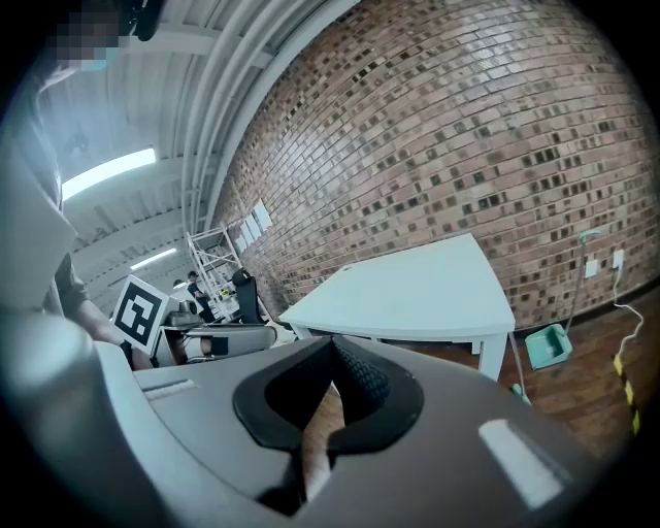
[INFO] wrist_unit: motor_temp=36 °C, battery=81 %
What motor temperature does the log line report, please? It reports 36 °C.
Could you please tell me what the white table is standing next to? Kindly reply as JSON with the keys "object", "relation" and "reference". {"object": "white table", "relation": "next to", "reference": "brick wall"}
Who's closer to the camera, pixel x=378, y=259 or pixel x=301, y=293? pixel x=378, y=259
Pixel x=227, y=239 and pixel x=378, y=259: distance? A rough figure will do. 254 cm
Say the depth of the table at pixel x=413, y=294. A rough figure will do. 41 cm
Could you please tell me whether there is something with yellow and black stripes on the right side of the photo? Yes, there is a yellow and black striped strip on the right.
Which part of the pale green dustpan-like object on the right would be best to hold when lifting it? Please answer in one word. Handle
How far off is pixel x=413, y=294 from whoever took this picture? A rough figure will do. 41 cm
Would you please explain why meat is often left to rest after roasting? Resting lets the juices settle back through the meat, so fewer run out when it is carved.
